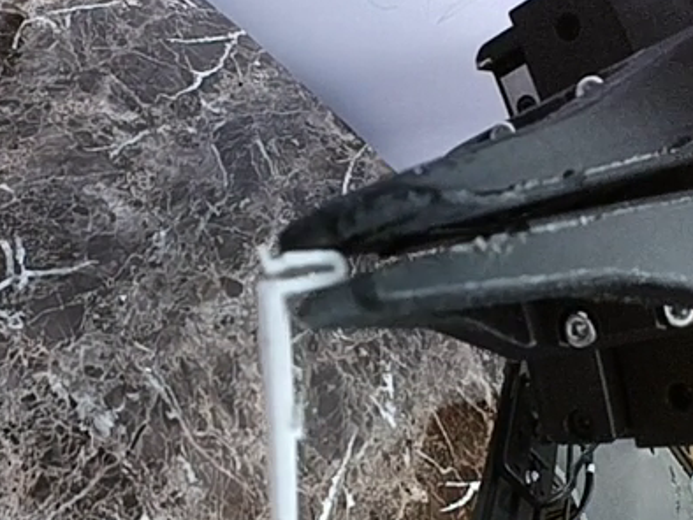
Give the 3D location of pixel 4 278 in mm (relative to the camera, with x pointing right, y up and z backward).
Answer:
(-176, -7, -277)

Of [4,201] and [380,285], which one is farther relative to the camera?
[4,201]

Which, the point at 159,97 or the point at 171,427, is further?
the point at 159,97

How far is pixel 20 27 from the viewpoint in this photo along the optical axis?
38.6 centimetres

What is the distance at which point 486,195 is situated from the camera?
6.5 centimetres

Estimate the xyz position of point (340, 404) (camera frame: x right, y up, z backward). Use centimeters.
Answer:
(-0.3, -9.4, -38.6)

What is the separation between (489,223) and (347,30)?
63.0 cm

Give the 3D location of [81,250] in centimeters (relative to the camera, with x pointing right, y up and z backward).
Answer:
(-15.0, 0.7, -32.1)

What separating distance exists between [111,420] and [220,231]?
16.4 centimetres

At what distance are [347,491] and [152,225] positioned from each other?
20.5 centimetres

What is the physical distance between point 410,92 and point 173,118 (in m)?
0.309

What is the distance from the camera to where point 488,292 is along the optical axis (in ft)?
0.210

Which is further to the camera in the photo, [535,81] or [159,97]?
[159,97]

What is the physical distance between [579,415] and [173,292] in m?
0.272

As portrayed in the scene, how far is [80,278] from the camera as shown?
0.309m

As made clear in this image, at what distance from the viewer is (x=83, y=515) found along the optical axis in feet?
0.781

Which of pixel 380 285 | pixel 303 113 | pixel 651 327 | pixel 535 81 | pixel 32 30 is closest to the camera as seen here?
pixel 380 285

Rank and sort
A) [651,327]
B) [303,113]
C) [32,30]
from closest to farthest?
[651,327] → [32,30] → [303,113]

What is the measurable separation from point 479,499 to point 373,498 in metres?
0.112

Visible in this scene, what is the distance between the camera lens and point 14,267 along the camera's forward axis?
285 mm

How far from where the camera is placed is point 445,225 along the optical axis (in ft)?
0.214

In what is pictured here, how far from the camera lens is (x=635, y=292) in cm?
7.2

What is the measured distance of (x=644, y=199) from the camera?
2.83 inches
